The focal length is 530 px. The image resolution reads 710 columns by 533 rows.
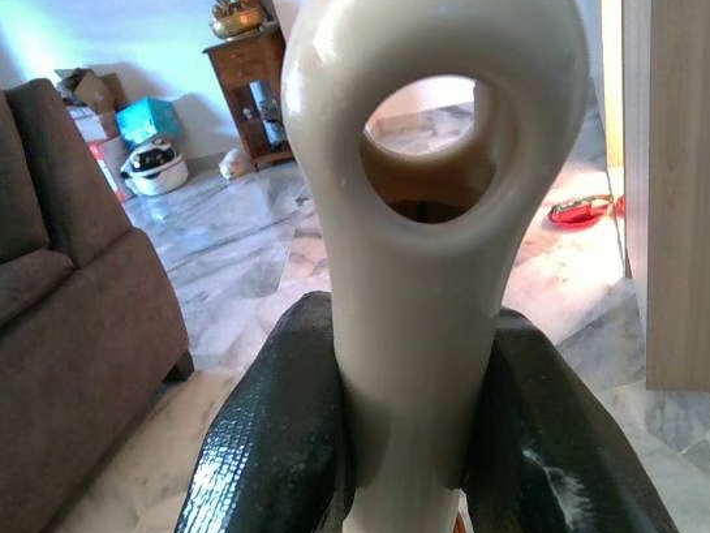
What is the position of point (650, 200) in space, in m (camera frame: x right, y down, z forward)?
(0.468, -0.106, 0.841)

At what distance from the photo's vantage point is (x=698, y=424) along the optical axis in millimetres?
924

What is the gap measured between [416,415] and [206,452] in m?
0.026

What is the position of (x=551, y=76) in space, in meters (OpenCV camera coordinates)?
(0.028, -0.027, 0.075)

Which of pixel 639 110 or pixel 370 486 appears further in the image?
pixel 639 110

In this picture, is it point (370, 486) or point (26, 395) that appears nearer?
point (370, 486)

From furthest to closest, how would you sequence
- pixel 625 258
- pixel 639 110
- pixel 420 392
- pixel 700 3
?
pixel 625 258
pixel 639 110
pixel 700 3
pixel 420 392

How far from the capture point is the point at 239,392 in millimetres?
68

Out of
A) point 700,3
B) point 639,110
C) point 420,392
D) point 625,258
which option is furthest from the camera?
point 625,258

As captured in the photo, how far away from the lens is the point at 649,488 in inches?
2.65

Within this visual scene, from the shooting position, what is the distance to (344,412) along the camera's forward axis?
0.230ft

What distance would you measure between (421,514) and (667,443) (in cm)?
101.8

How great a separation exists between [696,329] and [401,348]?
3.408 feet

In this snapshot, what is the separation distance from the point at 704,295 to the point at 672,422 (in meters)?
0.240

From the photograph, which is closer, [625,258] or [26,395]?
[26,395]

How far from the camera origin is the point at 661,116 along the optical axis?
783 mm

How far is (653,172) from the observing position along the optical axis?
0.822 metres

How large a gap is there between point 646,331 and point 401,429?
102.7 cm

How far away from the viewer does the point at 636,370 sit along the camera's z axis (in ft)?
3.480

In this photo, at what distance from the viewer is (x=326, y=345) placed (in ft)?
0.241

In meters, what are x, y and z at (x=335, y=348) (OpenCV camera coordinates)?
(-0.003, 0.011, 0.071)

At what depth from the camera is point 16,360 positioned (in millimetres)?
970
